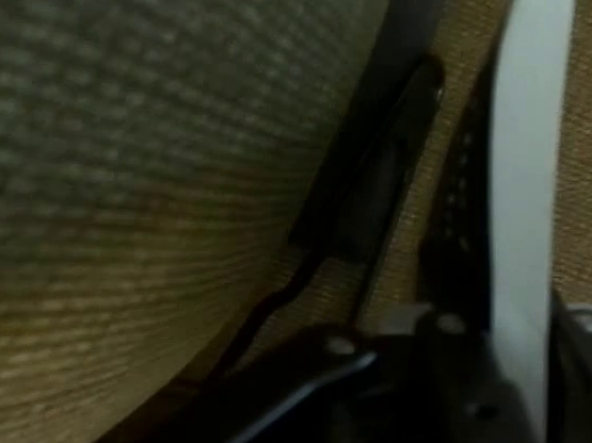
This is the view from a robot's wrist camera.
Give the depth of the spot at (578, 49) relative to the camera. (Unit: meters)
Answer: 0.377 m
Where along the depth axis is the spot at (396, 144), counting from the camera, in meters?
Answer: 0.379 m
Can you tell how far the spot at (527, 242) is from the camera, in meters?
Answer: 0.125 m
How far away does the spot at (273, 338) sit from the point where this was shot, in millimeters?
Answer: 399 mm
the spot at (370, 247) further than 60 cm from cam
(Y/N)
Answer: N
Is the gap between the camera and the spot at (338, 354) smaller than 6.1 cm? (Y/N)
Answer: N
